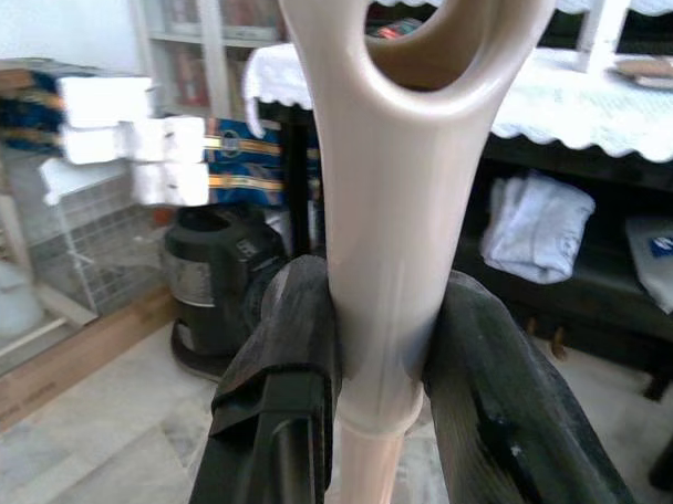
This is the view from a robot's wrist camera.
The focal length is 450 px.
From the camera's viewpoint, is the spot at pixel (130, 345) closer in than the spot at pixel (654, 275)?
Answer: No.
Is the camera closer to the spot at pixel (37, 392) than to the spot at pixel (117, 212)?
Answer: Yes.
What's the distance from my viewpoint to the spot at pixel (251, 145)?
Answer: It's 105.9 centimeters away.
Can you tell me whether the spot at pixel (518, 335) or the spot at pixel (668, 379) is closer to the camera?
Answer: Going with the spot at pixel (518, 335).
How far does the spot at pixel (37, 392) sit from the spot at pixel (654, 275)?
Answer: Estimated: 125.9 centimeters.
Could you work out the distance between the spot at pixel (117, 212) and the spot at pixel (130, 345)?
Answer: About 36.4 centimeters apart.
